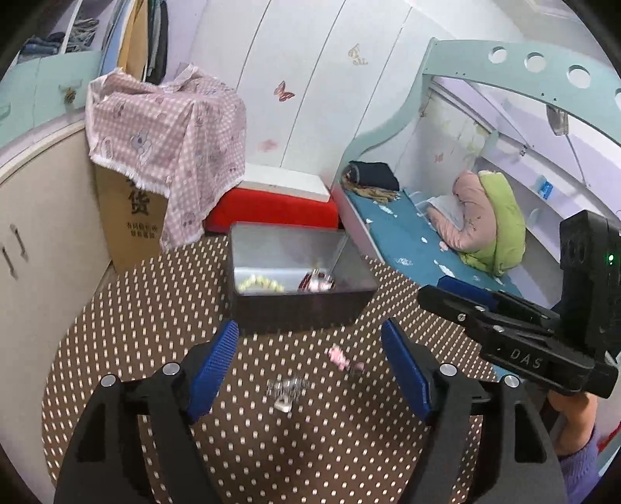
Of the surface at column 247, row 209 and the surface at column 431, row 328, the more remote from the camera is the surface at column 247, row 209.
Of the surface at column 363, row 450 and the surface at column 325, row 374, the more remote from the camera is the surface at column 325, row 374.
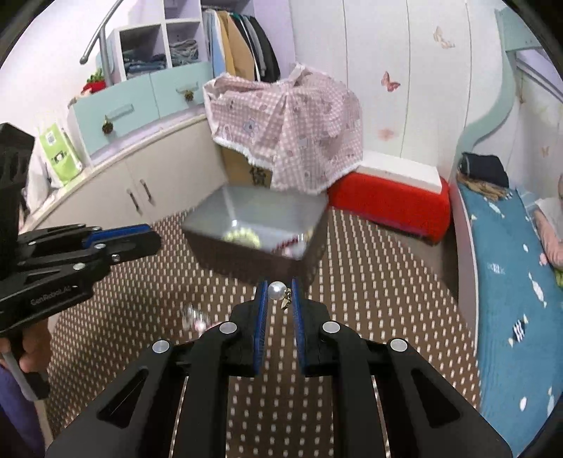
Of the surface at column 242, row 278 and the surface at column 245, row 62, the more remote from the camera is the surface at column 245, row 62.
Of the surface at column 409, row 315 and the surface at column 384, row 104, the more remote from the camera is the surface at column 384, row 104.
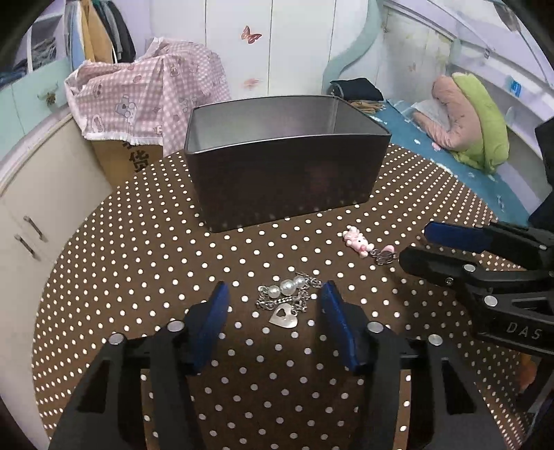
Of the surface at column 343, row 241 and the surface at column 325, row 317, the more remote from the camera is the surface at column 343, row 241.
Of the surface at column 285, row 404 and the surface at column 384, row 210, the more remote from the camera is the surface at column 384, row 210.
